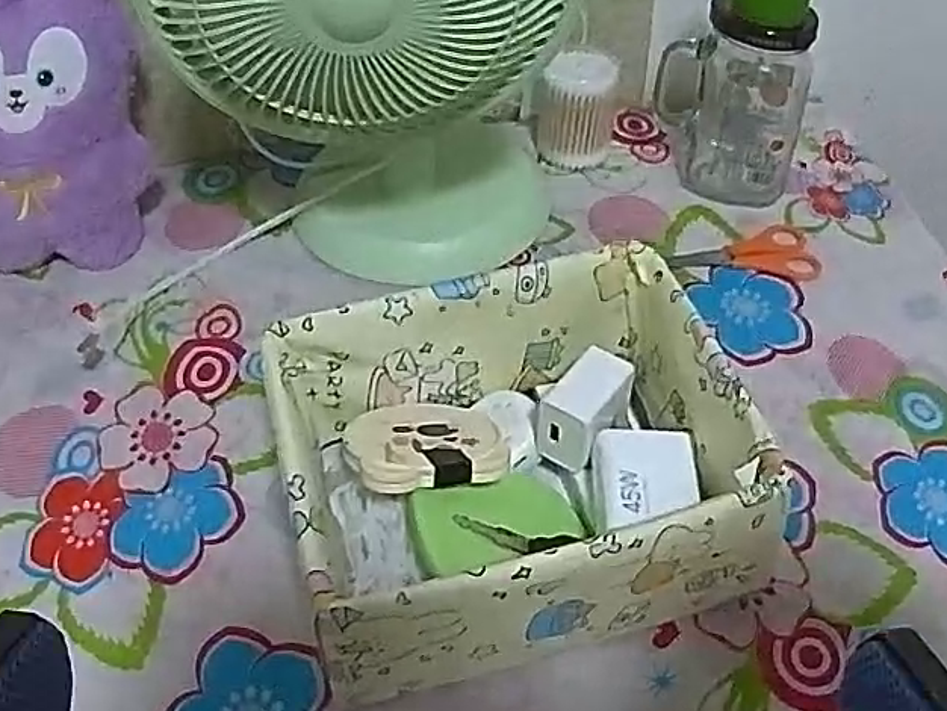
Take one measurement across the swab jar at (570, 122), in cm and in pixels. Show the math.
True span ≈ 8.7 cm
Edge pixels: (565, 170), (579, 50)
Span in the image = √((579 - 565)² + (170 - 50)²) = 121 px
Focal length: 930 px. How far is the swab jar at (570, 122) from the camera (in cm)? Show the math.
Distance from the camera = focal length · true span / span in the image = 930 · 8.7 / 121 = 66.9 cm
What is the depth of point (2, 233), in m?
0.562
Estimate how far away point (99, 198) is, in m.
0.559
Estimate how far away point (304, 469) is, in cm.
36.7
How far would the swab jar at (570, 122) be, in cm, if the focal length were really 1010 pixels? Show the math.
Distance from the camera = focal length · true span / span in the image = 1010 · 8.7 / 121 = 72.6 cm
